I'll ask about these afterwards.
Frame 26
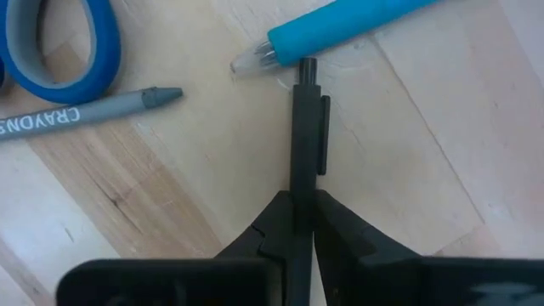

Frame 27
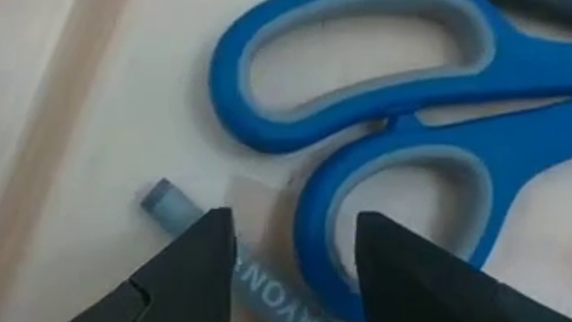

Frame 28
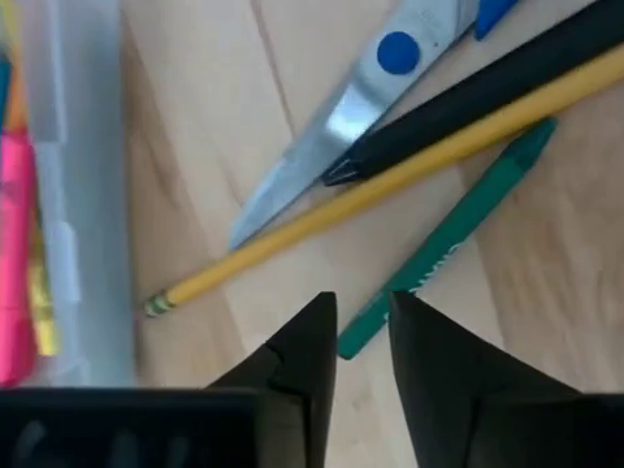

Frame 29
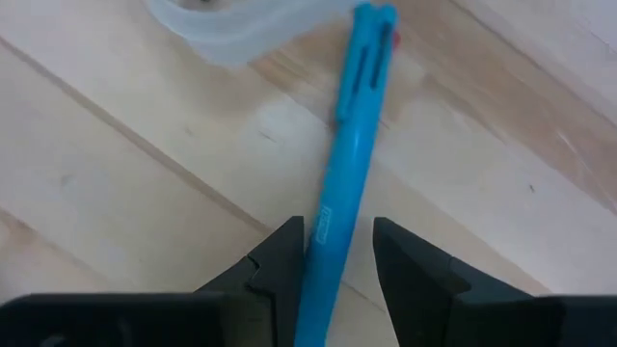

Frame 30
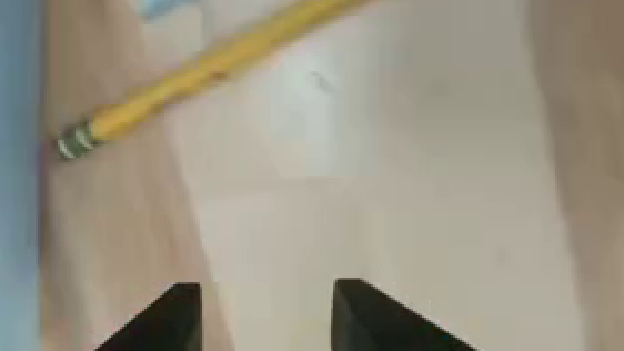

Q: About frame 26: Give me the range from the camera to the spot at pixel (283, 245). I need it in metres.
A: about 0.065 metres
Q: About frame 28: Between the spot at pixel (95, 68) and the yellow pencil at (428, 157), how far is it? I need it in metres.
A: about 0.103 metres
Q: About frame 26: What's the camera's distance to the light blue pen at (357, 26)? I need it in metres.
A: about 0.090 metres
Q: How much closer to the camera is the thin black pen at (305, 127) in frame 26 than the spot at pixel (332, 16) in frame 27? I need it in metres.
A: 0.028 metres
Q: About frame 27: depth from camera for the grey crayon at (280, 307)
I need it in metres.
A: about 0.108 metres
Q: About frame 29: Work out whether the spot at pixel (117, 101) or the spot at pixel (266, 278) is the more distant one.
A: the spot at pixel (117, 101)
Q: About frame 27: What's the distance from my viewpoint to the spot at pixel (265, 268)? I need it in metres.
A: about 0.110 metres
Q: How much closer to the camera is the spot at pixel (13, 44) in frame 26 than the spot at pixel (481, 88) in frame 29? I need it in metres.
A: 0.038 metres
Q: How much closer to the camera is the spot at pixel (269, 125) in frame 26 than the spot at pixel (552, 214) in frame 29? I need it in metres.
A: 0.022 metres
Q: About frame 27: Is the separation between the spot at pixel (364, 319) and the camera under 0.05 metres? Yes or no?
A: no
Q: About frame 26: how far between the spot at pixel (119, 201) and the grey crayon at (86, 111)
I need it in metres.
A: about 0.036 metres
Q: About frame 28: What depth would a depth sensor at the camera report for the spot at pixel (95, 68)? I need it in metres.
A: about 0.130 metres
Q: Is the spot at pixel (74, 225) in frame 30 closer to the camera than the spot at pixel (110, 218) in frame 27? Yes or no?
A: no
